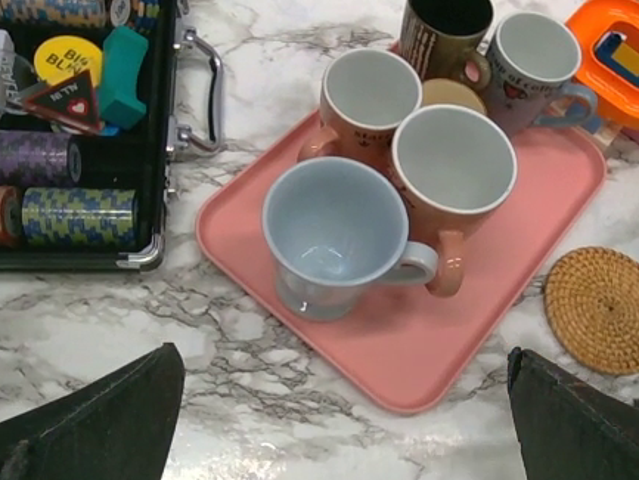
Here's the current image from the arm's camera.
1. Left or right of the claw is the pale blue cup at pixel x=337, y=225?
left
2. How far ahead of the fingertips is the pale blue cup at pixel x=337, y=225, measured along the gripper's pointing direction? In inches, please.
8.0 in
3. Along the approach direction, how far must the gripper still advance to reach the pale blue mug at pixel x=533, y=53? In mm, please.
351 mm
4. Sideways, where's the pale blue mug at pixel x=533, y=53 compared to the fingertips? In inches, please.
right 5.4 in
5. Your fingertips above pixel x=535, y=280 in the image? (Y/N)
N
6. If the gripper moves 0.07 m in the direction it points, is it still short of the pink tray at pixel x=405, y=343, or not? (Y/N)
Y
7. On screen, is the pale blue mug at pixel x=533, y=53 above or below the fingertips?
above
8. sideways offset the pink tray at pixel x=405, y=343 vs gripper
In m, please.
right 0.033 m
